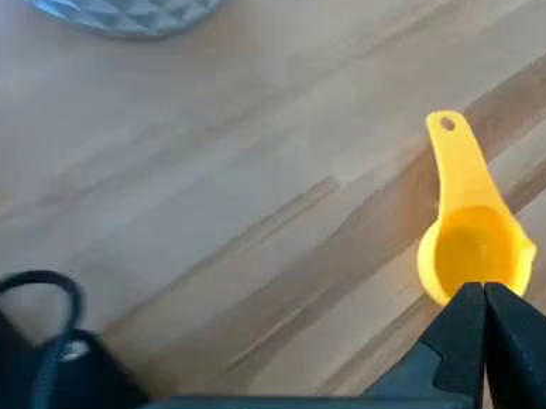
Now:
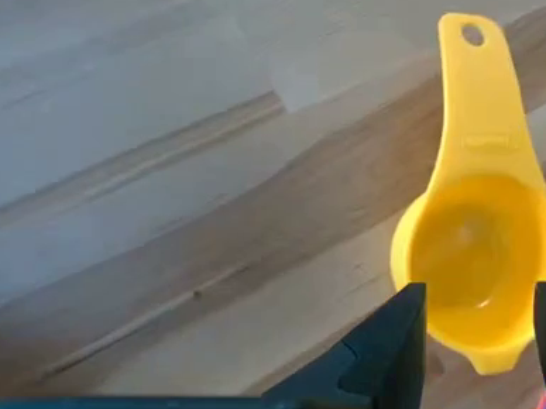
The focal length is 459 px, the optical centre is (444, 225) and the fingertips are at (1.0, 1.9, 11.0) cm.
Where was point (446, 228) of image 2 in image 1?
[451, 245]
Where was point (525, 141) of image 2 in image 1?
[489, 183]
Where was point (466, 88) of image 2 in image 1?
[449, 157]
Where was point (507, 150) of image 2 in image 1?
[479, 190]
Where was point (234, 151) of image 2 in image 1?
[314, 216]
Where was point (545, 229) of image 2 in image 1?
[510, 236]
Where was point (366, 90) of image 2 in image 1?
[385, 165]
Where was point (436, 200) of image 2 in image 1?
[443, 228]
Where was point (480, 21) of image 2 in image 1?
[451, 114]
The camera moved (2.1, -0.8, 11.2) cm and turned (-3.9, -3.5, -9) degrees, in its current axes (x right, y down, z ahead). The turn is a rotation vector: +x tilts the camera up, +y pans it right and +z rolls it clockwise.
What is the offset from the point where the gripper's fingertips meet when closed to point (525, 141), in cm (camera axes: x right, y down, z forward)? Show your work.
Match in image 1: (489, 183)
Lens distortion: small
Corrected for the turn = (489, 183) rotated by (3.9, 3.5, 9) degrees = (527, 161)
Disparity in y = 161 - 141 = 20 px
Pixels from centre = 161 - 225 = -64 px
Depth = (focal length * move down - pixels from centre * move ahead) / disparity = (459 * (-0.8) - (-64) * 11.2) / 20 = (-367.2 - (-716.8)) / 20 = 349.6 / 20 = 17.5 cm
Right of the camera = (x - centre x) * depth / focal length = (525 - 444) * 17.5 / 459 = 3.1 cm
Down from the camera = (y - centre y) * depth / focal length = (141 - 225) * 17.5 / 459 = -3.2 cm
From the fingertips = (right, down, depth) - fingertips = (3.1, -3.2, 17.5) - (1.0, 1.9, 11.0) = (2.1, -5.1, 6.5) cm
If I closed now, would that point be between the fingertips? no
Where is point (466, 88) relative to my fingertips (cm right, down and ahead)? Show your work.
Match in image 1: (449, 157)
Lens distortion: small
Corrected for the turn = (449, 157) rotated by (3.9, 3.5, 9) degrees = (490, 128)
Disparity in y = 128 - 88 = 40 px
Pixels from centre = 128 - 225 = -97 px
Depth = (focal length * move down - pixels from centre * move ahead) / disparity = (459 * (-0.8) - (-97) * 11.2) / 40 = (-367.2 - (-1086.4)) / 40 = 719.2 / 40 = 18.0 cm
Right of the camera = (x - centre x) * depth / focal length = (466 - 444) * 18.0 / 459 = 0.9 cm
Down from the camera = (y - centre y) * depth / focal length = (88 - 225) * 18.0 / 459 = -5.4 cm
From the fingertips = (right, down, depth) - fingertips = (0.9, -5.4, 18.0) - (1.0, 1.9, 11.0) = (-0.1, -7.3, 7.0) cm
If I closed now, would that point be between the fingertips? no
